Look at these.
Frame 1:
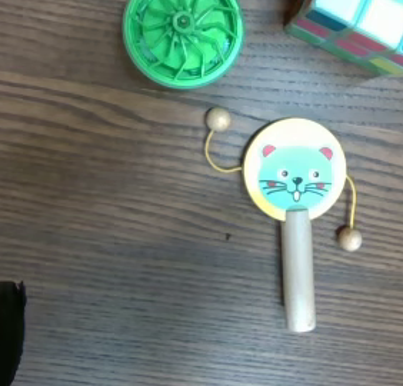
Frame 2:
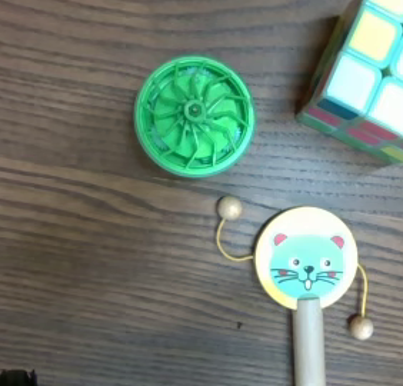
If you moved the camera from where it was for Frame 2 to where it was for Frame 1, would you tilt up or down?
down

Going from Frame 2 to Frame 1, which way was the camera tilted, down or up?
down

